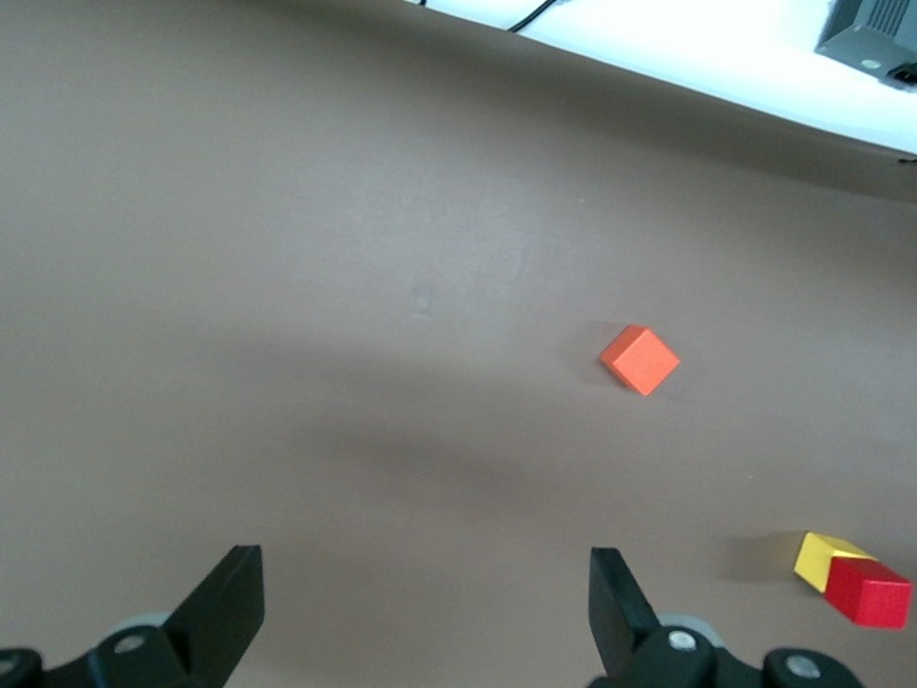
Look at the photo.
Prompt: Is the breadth of the orange-red cube located at (638,357) smaller than 10 cm?
Response: Yes

Prompt: Between the bright-yellow cube located at (820,548) and the deep red cube located at (864,591), how far is it? Round it.
Response: 6 cm

